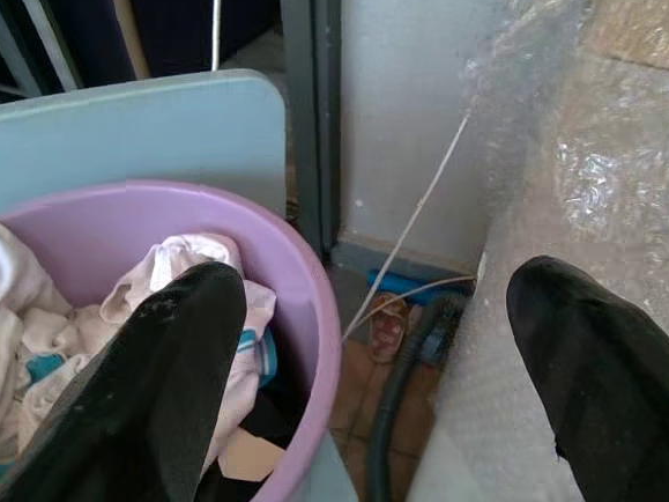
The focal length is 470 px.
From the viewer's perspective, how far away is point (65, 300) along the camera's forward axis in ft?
1.342

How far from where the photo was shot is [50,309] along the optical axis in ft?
1.278

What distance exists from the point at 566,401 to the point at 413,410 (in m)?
0.854

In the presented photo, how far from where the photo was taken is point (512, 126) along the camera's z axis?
23.9 cm

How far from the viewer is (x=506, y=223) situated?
27.0cm

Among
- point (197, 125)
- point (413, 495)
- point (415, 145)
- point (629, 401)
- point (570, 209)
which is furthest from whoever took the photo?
point (415, 145)

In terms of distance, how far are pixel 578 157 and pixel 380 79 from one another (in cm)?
67.2

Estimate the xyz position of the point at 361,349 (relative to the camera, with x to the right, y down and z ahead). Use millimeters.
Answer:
(55, 203, 968)

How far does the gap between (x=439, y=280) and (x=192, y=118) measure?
67.8 centimetres

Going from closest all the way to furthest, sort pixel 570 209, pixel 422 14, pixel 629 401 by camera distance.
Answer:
1. pixel 629 401
2. pixel 570 209
3. pixel 422 14

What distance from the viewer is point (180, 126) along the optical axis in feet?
1.432

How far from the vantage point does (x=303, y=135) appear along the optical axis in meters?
0.902

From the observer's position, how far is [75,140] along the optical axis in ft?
1.338

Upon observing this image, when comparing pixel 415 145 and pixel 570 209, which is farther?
pixel 415 145

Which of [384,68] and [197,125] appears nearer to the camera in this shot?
[197,125]

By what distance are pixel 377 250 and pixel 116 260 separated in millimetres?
651

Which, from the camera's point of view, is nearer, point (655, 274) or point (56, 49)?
point (655, 274)

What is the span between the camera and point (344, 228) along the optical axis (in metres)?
1.061

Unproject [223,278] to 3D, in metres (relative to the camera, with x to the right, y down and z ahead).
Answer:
(-0.022, 0.005, 0.095)

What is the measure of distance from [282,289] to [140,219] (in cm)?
14.4

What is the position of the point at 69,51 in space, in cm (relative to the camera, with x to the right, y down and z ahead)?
(-64.2, -48.4, 116.8)

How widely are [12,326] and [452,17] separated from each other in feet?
2.259

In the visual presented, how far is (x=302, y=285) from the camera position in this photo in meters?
0.378
